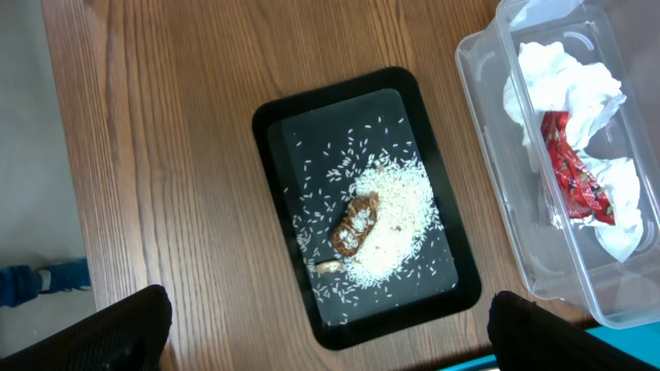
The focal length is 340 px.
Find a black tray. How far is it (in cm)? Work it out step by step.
Location: (303, 122)
Opposite edges: (329, 86), (403, 328)
Size in the image = sqrt((403 - 329)^2 + (328 - 86)^2) = 253 px
True size ≈ 28.7 cm
Distance from the camera = focal length * true size / size in the image = 340 * 28.7 / 253 = 38.6 cm
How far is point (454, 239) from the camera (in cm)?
38.7
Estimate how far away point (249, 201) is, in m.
0.39
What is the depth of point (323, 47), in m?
0.41
